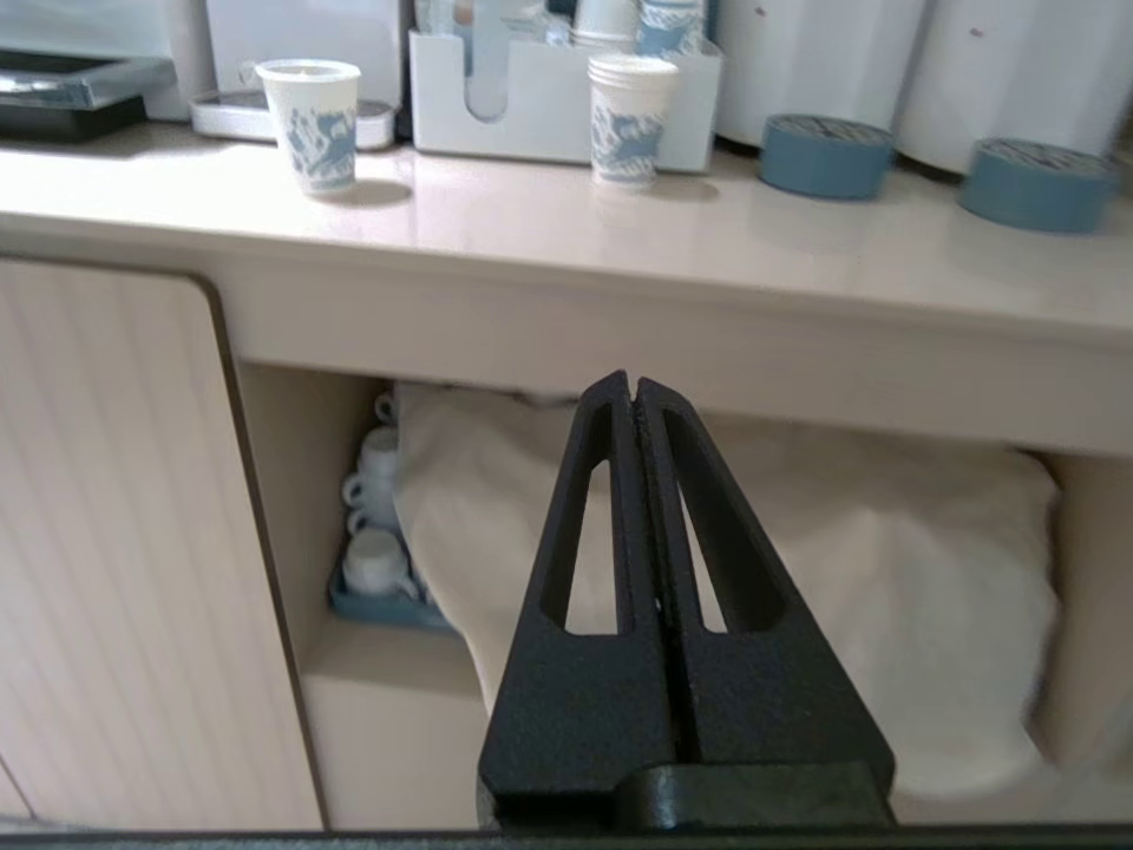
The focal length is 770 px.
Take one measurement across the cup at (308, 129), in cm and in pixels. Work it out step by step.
Actual span ≈ 10.9 cm
Opposite edges: (308, 59), (308, 195)
Span in pixels = 195 - 59 = 136 px
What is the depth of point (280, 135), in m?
0.579
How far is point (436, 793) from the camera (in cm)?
91.4
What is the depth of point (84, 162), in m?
0.645
